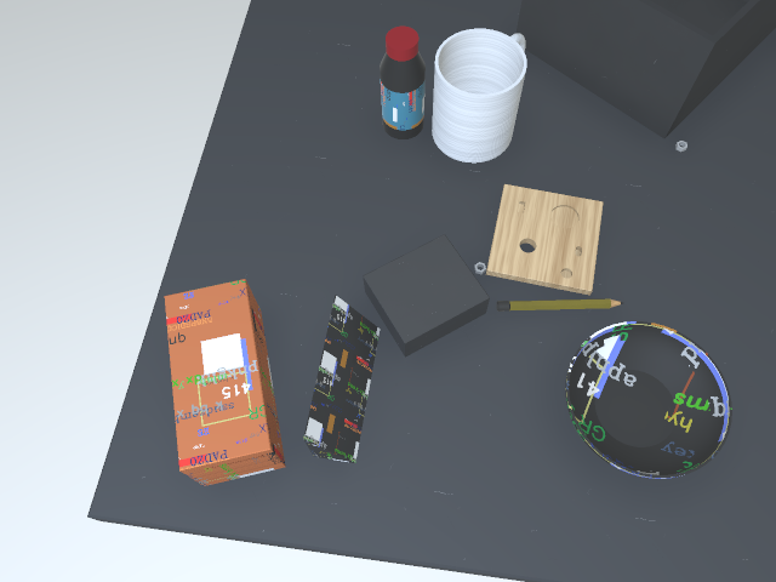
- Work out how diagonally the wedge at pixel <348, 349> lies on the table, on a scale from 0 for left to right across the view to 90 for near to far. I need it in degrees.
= 81
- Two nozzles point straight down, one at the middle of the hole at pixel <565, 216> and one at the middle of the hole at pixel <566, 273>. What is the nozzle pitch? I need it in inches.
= 2.4
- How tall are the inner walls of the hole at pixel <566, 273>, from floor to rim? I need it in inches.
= 0.2
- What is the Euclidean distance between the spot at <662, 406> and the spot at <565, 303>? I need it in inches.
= 4.6
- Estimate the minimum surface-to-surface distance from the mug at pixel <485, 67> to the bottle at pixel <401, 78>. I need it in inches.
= 0.3
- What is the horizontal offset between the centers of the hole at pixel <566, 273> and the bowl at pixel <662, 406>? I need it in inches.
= 5.2
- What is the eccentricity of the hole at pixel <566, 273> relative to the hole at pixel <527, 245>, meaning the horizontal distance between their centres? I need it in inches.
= 1.7
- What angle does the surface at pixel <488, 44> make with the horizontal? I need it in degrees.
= 90
